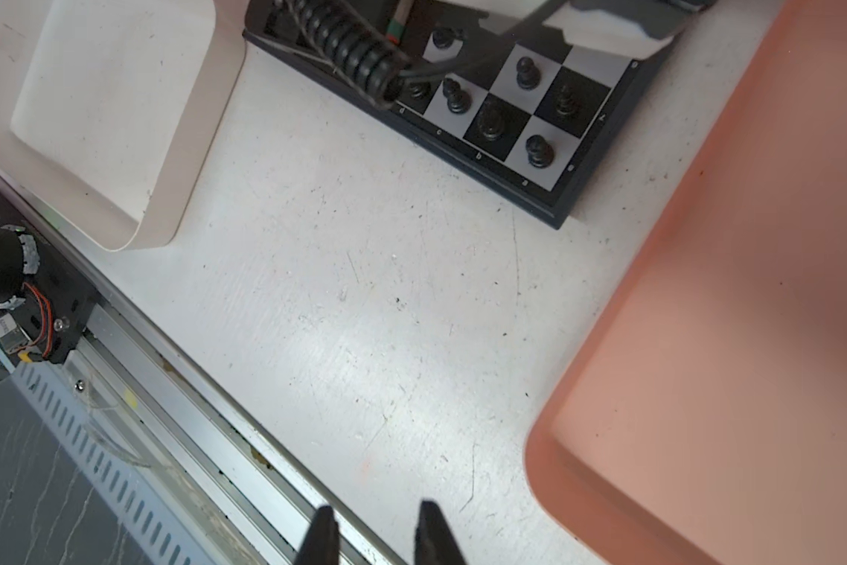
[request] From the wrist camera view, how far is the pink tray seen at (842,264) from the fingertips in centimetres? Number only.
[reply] 24.5
